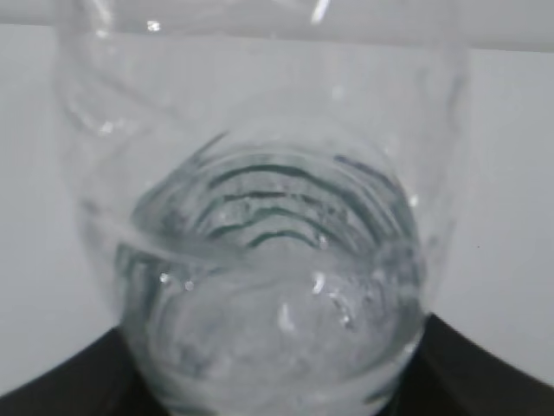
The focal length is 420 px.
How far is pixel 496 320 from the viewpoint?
0.198 meters

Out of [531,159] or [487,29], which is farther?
[487,29]

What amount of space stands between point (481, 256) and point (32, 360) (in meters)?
0.225

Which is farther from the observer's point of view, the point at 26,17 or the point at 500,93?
the point at 26,17

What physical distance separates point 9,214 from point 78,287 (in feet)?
0.265

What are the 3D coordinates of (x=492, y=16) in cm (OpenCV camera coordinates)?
(19.0, -15.6, 38.1)

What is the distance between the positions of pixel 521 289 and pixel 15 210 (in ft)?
0.949

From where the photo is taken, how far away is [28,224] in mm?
257

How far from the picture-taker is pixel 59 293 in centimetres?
22.1

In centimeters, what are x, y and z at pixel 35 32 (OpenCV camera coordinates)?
(-25.3, -16.6, 44.5)

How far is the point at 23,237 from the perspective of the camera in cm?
24.9

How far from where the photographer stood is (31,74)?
0.383m

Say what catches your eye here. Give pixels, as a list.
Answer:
- Nongfu Spring water bottle (260,261)

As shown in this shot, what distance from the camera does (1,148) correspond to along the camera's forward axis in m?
0.310

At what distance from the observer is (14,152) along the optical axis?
1.008ft

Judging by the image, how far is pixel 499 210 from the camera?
0.245 meters

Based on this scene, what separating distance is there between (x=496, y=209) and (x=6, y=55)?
44.6cm

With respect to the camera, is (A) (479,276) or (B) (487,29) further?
(B) (487,29)
